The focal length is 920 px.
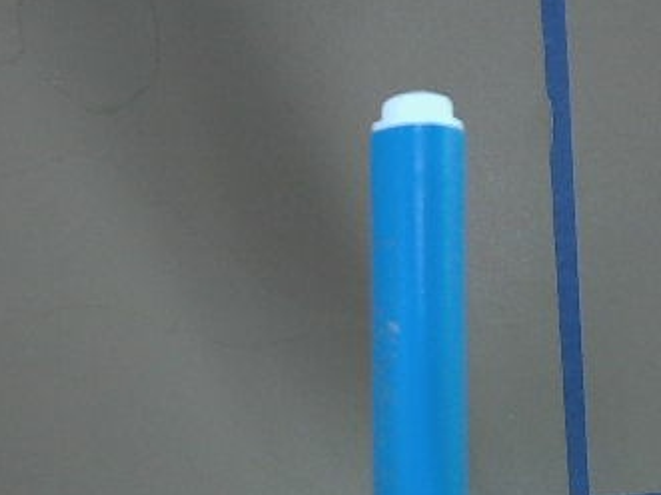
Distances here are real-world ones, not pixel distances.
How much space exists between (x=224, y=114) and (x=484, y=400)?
7.39 inches

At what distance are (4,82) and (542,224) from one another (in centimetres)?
24.9

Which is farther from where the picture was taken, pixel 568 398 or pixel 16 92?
pixel 568 398

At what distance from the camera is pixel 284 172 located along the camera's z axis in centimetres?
42.0

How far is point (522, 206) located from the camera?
1.372 feet

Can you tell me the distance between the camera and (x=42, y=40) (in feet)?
1.33

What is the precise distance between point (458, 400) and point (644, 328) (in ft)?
1.04

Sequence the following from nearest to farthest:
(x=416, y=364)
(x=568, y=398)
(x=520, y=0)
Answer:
(x=416, y=364)
(x=520, y=0)
(x=568, y=398)

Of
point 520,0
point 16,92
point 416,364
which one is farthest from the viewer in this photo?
point 16,92

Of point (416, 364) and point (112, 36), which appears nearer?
point (416, 364)

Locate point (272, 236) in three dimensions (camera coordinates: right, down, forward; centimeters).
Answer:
(-2.7, -0.5, 43.1)

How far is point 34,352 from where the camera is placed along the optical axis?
461mm

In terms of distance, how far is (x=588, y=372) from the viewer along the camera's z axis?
1.460 ft

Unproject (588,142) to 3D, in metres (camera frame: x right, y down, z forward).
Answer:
(0.113, -0.046, 0.406)

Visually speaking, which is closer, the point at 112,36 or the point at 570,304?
the point at 112,36

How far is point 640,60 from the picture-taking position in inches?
15.43

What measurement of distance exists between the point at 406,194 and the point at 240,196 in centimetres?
28.9

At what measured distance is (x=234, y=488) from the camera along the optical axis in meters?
0.48

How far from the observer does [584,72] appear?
396mm

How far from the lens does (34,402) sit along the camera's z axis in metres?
0.47

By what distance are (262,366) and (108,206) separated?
0.352ft

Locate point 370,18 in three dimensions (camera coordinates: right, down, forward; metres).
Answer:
(0.017, -0.097, 0.393)

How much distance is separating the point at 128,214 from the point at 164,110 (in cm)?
5.3
